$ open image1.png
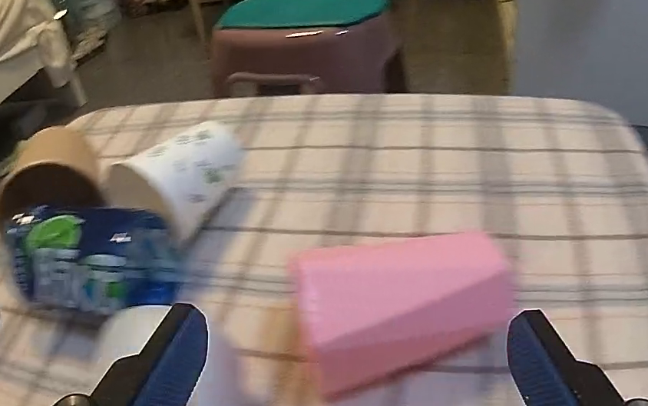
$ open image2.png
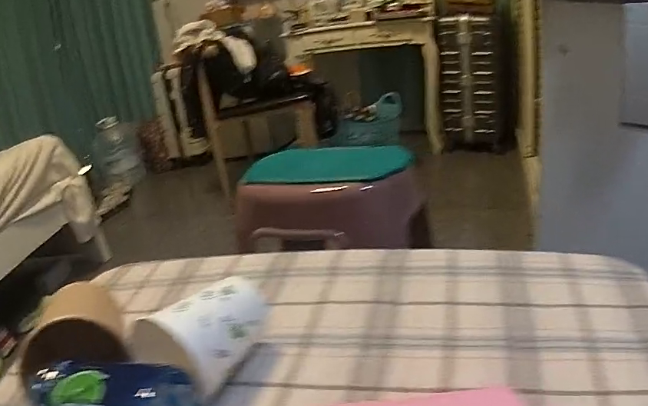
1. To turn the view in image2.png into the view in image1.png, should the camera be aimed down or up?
down
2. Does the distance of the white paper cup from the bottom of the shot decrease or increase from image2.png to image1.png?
increase
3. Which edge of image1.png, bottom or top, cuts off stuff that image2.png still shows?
top
